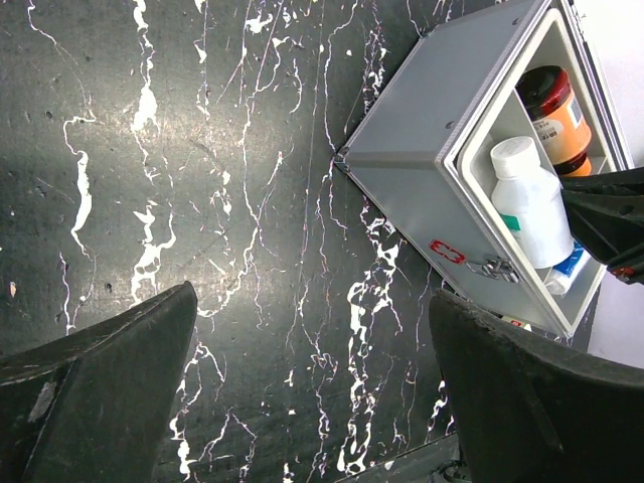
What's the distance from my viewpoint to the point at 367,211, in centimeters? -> 36.1 centimeters.
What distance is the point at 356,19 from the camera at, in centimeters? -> 31.9 centimeters.
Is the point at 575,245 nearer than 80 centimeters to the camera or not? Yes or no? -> Yes.
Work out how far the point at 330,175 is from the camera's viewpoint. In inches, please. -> 13.1 inches.
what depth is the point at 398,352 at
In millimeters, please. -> 419 millimeters.
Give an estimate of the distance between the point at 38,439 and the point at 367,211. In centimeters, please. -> 31.6 centimeters.
